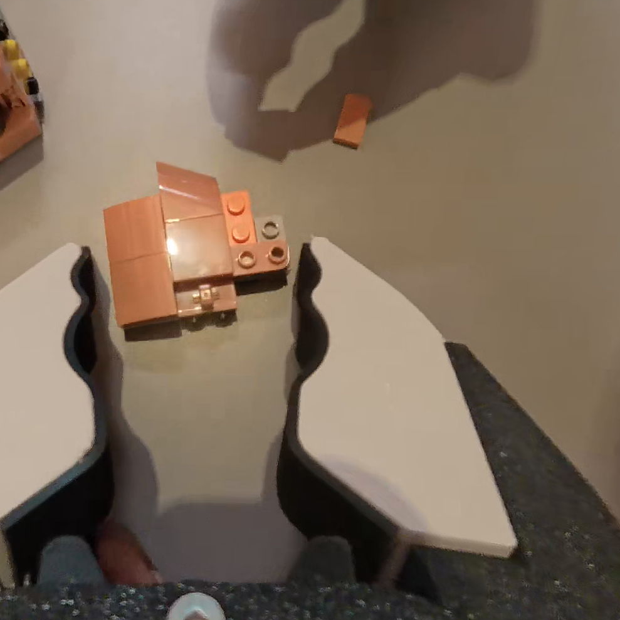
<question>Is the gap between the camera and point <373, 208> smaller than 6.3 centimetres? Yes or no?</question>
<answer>No</answer>
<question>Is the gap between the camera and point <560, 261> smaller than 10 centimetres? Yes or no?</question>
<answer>No</answer>
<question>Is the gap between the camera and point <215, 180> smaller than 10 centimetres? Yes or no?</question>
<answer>No</answer>
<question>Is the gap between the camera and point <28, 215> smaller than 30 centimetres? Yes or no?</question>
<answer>Yes</answer>
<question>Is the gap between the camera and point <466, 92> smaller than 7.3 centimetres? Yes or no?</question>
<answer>No</answer>
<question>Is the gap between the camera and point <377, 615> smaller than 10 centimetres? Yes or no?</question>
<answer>Yes</answer>
